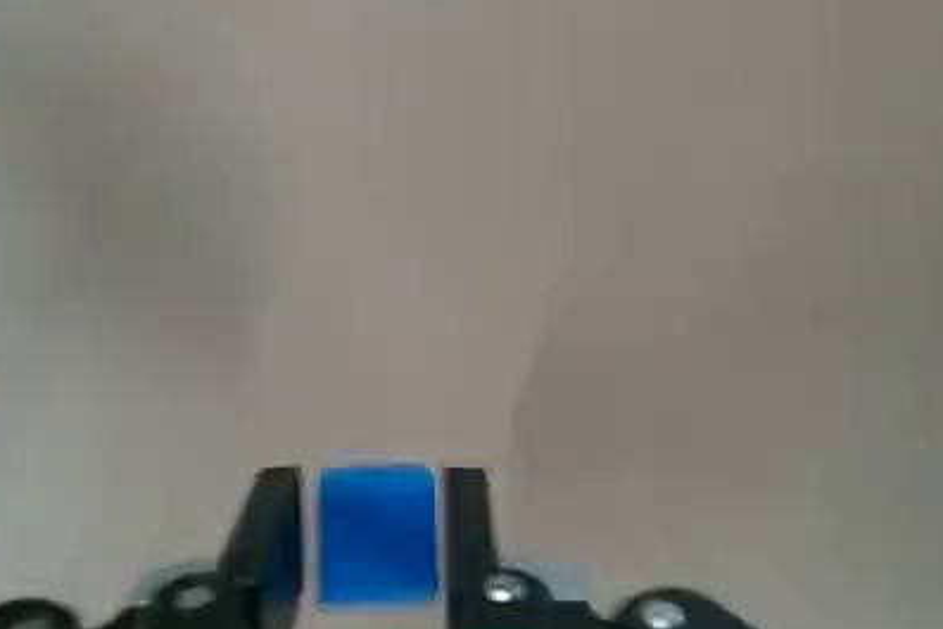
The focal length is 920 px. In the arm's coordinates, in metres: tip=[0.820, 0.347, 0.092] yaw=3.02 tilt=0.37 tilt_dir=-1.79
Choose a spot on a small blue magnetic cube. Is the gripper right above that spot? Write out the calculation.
Small blue magnetic cube: pixel (374, 530)
Going straight down, the gripper lands at: (377, 508)
Offset right in the picture ≈ -0.001 m
Offset up in the picture ≈ -0.003 m
Picture right, in the arm's axes = (cos(yaw), sin(yaw)) = (cos(3.02), sin(3.02)) = (-0.993, 0.121)
Picture up, in the arm's axes = (-sin(yaw), cos(yaw)) = (-0.121, -0.993)
Move = offset right × picture right + offset up × picture up = -0.001 × (-0.993, 0.121) + (-0.003) × (-0.121, -0.993) = (0.001, 0.003) m
Target = tip + move = (0.820, 0.347) + (0.001, 0.003) = (0.821, 0.350) m
Length of the move = √(0.001² + 0.003²) = 0.003 m
Lined up (within 0.02 m)? 0.003 < 0.02, so yes
